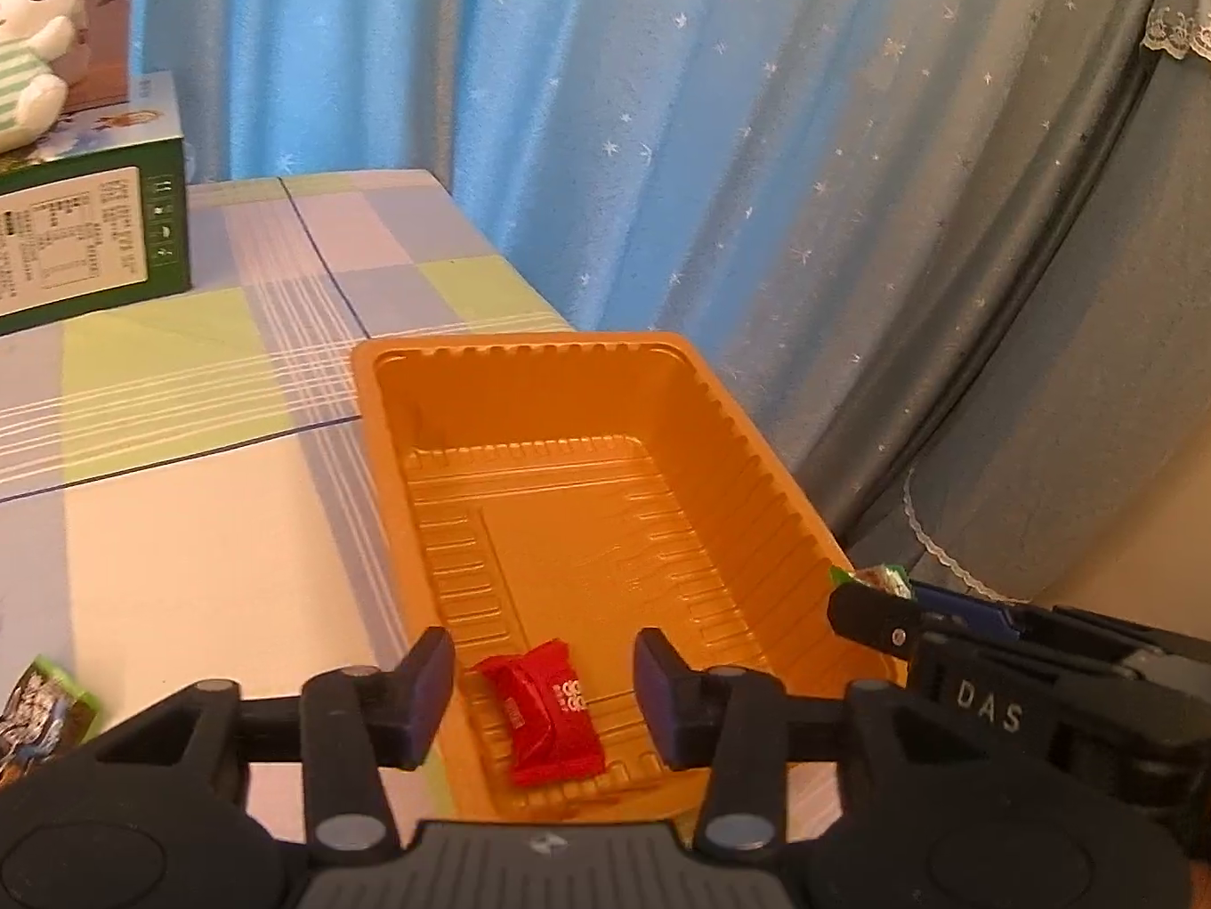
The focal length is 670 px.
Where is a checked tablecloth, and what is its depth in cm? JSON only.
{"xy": [163, 471], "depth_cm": 33.2}
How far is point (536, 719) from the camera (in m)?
0.27
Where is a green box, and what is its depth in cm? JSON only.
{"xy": [62, 243], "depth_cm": 35.6}
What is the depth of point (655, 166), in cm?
78.1
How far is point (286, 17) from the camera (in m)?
0.58
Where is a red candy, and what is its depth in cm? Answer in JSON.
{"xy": [549, 710], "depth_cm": 26.6}
